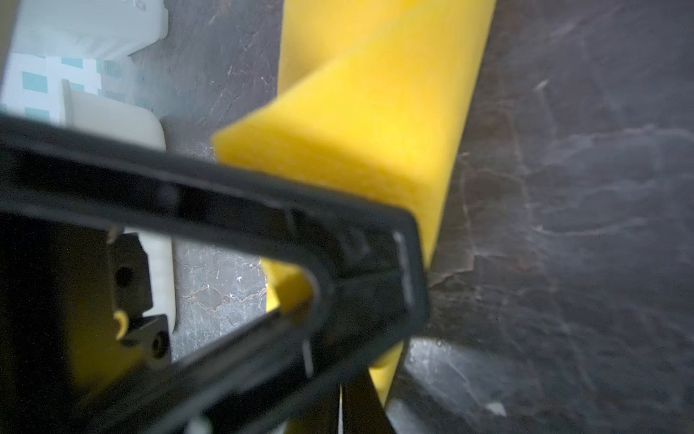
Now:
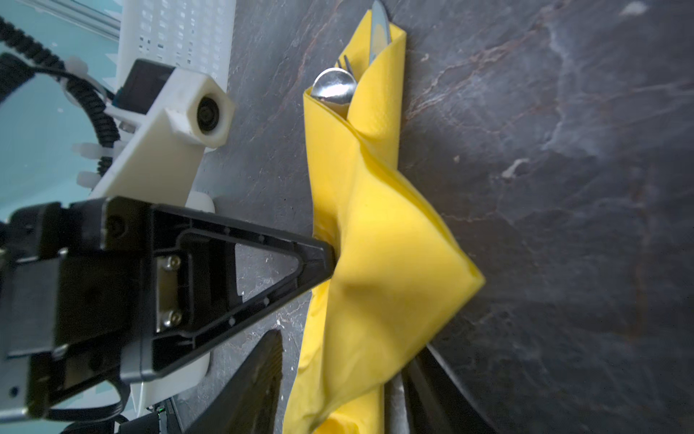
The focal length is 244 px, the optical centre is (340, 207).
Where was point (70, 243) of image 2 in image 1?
moved
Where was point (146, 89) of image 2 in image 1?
out of view
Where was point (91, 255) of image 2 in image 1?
moved
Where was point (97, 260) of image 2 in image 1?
moved
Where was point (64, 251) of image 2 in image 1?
moved
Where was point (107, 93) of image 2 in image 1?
out of view
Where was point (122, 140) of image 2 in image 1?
out of view
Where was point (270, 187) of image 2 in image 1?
[248, 95]
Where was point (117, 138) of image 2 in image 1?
out of view
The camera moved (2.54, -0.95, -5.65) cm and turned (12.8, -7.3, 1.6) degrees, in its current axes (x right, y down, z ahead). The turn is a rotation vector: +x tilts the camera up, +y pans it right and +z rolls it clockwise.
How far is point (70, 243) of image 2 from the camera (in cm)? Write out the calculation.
Match in image 1: it moved, so can't triangulate
Depth by eye ≈ 8.8 cm
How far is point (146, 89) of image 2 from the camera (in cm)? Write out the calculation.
Match in image 1: out of view, so can't triangulate
Depth by eye ≈ 12.8 cm
